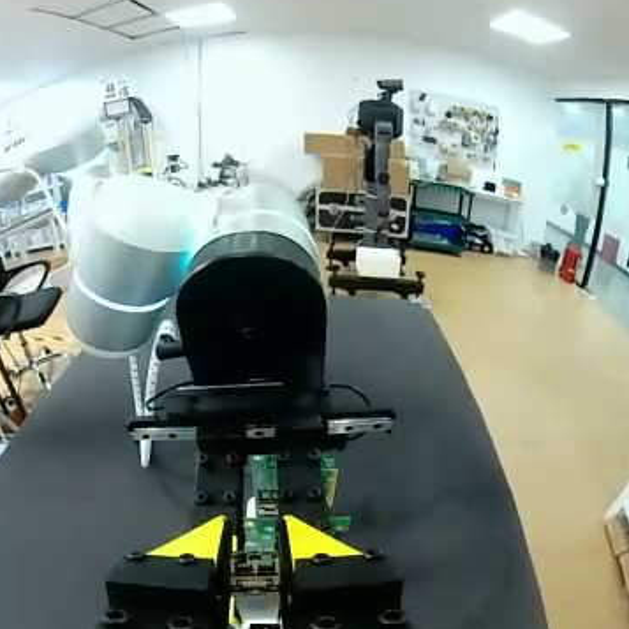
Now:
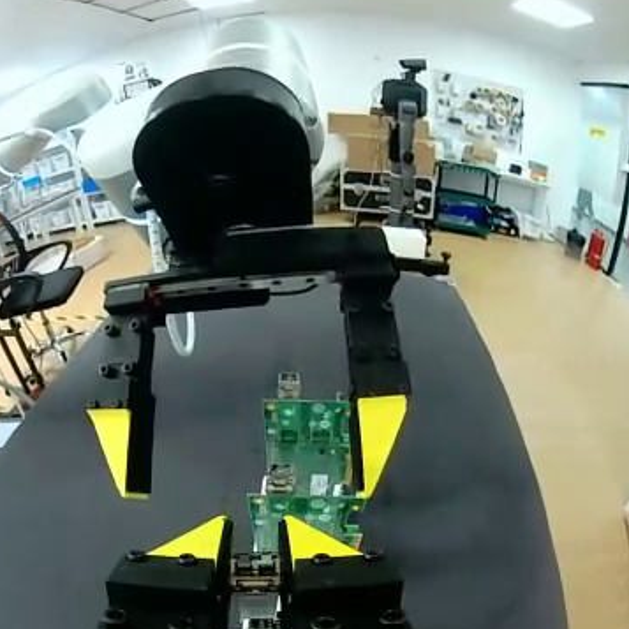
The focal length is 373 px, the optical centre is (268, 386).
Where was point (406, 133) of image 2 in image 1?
[381, 153]
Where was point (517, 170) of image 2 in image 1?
[491, 187]
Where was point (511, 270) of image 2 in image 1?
[485, 287]
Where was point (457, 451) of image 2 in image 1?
[434, 467]
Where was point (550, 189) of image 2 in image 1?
[524, 205]
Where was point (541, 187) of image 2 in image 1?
[515, 203]
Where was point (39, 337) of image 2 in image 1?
[18, 357]
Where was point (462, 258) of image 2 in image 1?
[436, 276]
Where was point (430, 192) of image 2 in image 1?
[405, 212]
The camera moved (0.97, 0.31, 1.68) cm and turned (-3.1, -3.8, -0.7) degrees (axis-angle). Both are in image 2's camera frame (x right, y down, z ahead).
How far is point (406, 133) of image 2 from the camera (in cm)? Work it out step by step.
Match in image 1: (381, 153)
Lens distortion: too large to triangulate
Estimated depth ≈ 170.7 cm
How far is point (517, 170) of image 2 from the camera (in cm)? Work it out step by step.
Match in image 1: (491, 187)
Lens distortion: too large to triangulate
Estimated depth ≈ 290.7 cm
